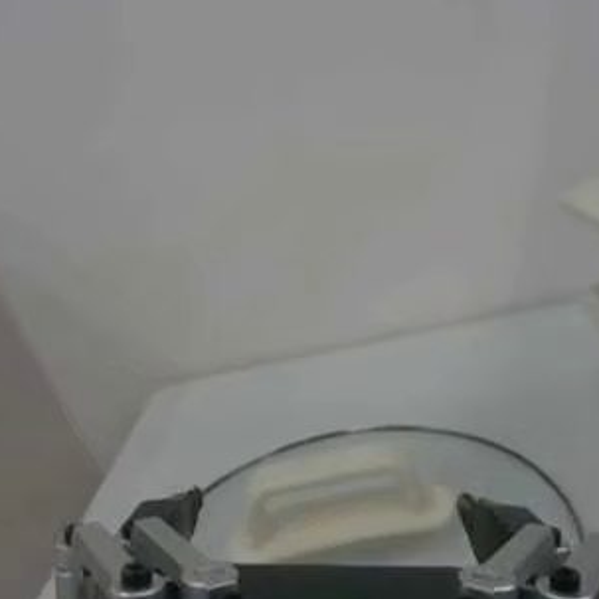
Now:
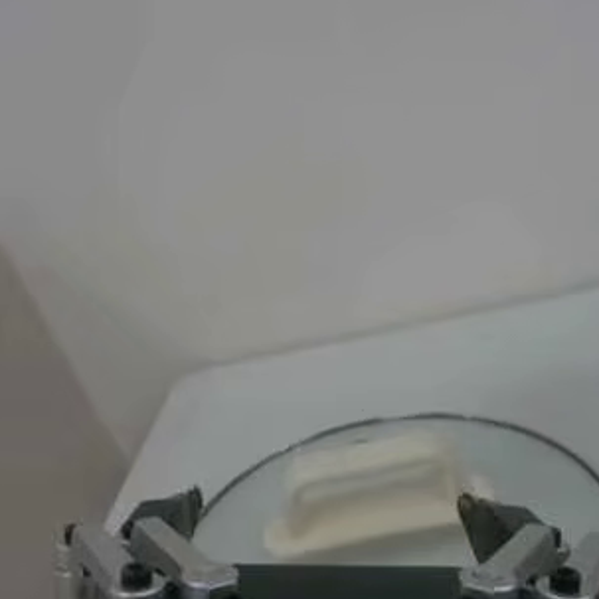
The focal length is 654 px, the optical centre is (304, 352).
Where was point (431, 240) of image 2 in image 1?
[404, 255]
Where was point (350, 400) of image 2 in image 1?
[322, 412]
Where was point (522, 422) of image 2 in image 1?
[488, 434]
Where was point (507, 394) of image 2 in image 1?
[474, 407]
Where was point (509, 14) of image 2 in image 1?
[477, 36]
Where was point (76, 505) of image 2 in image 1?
[52, 518]
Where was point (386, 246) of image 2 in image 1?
[360, 261]
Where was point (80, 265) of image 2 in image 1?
[57, 278]
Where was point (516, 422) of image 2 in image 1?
[482, 434]
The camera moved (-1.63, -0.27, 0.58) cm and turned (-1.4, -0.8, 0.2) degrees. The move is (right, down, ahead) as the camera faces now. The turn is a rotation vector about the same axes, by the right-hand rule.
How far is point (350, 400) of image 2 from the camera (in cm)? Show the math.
In image 1: (322, 412)
Lens distortion: small
Corrected for the turn = (322, 412) rotated by (1.4, 0.8, -0.2) degrees = (331, 396)
Parallax in x = 331 - 350 = -19 px
Pixels from centre = 331 - 304 = 27 px
Depth = (focal length · move right - pixels from centre · move ahead) / parallax = (654 · (-1.63) - 27 · 0.58) / (-19) = (-1066.02 - 15.66) / (-19) = -1081.68 / (-19) = 56.9 cm
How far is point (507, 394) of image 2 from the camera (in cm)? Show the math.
In image 1: (474, 407)
Lens distortion: small
Corrected for the turn = (474, 407) rotated by (1.4, 0.8, -0.2) degrees = (484, 391)
Parallax in x = 484 - 507 = -23 px
Pixels from centre = 484 - 304 = 180 px
Depth = (focal length · move right - pixels from centre · move ahead) / parallax = (654 · (-1.63) - 180 · 0.58) / (-23) = (-1066.02 - 104.4) / (-23) = -1170.42 / (-23) = 50.9 cm
